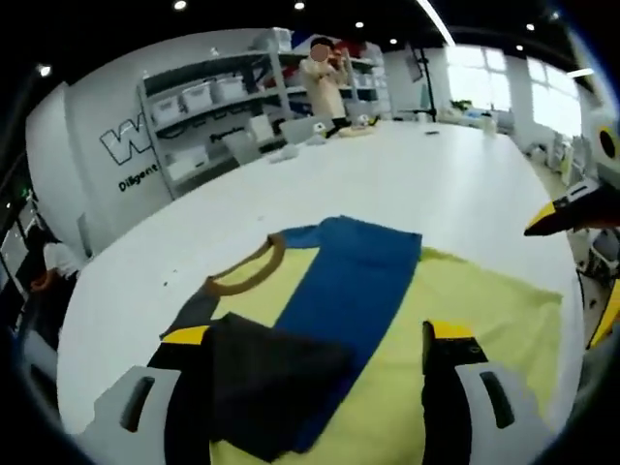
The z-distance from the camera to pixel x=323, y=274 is 246 mm.
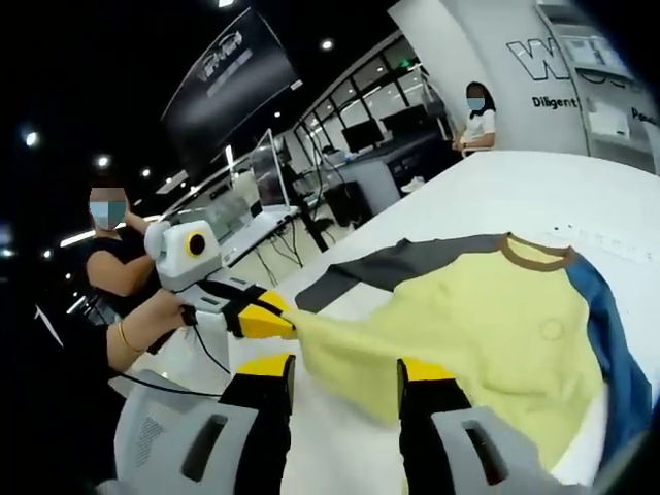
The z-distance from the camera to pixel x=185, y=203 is 4315 mm.
